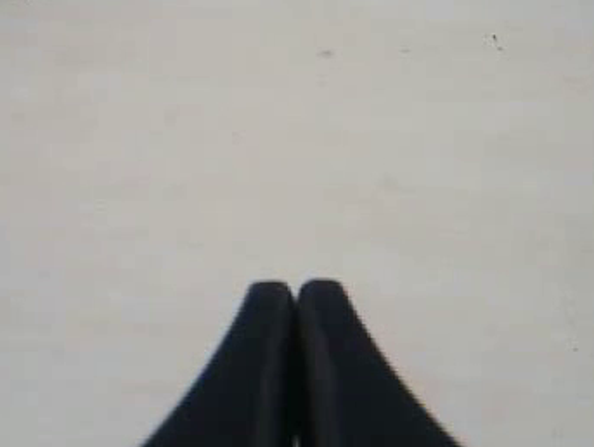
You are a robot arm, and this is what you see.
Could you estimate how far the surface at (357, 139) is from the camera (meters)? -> 0.434 meters
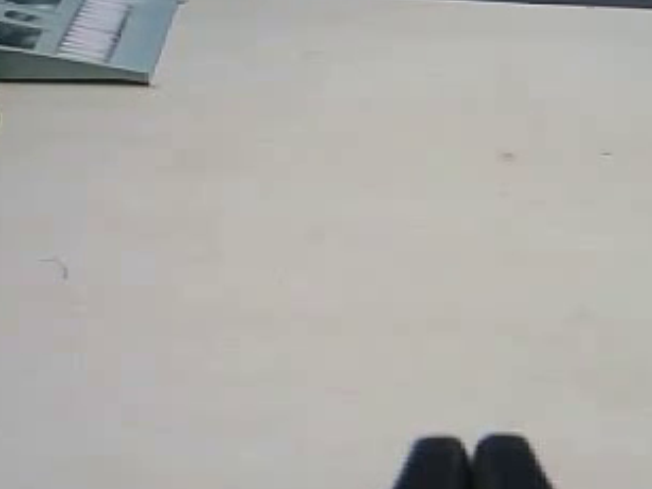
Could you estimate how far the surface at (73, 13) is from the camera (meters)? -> 0.638 meters
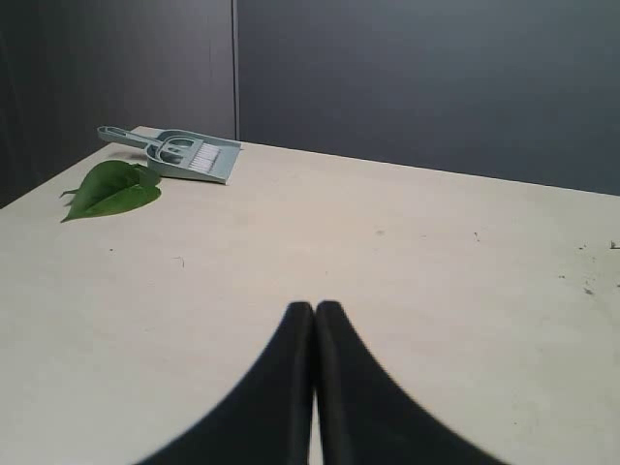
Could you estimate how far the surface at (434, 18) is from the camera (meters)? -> 0.846 meters
